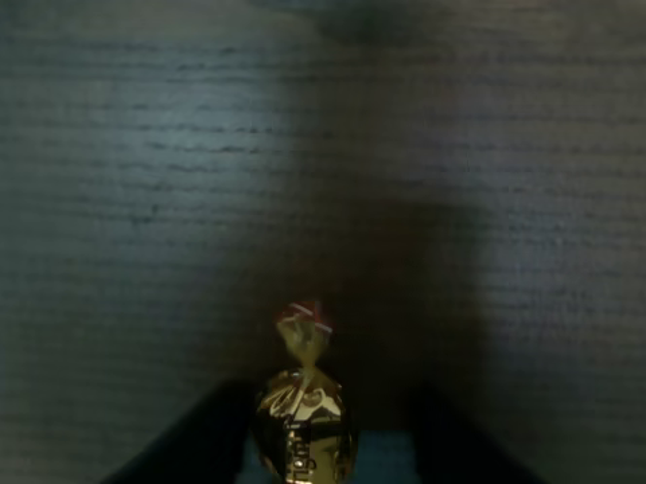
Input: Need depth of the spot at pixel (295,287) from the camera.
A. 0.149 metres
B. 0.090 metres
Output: B. 0.090 metres
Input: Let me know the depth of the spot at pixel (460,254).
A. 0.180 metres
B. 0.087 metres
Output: B. 0.087 metres
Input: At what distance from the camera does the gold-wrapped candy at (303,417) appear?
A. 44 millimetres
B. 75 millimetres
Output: B. 75 millimetres
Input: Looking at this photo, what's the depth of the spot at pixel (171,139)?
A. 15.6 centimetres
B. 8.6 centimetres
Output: B. 8.6 centimetres
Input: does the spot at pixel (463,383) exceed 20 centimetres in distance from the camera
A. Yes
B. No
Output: B. No
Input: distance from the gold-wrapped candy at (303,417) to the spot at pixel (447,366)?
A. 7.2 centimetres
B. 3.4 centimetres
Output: B. 3.4 centimetres
